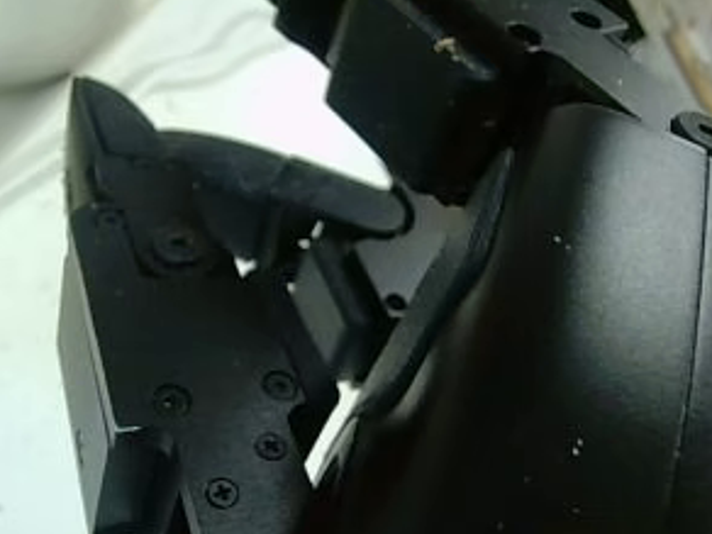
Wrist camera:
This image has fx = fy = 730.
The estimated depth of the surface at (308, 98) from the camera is 49.4 cm.
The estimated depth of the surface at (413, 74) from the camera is 9.3 cm.
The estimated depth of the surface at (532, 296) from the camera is 6.5 cm.
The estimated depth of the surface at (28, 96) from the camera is 11.8 cm.
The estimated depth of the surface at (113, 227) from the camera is 9.2 cm.
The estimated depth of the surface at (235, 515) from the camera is 7.2 cm.
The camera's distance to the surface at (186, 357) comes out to 8.2 cm.
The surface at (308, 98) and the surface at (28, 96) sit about 38.6 cm from each other.
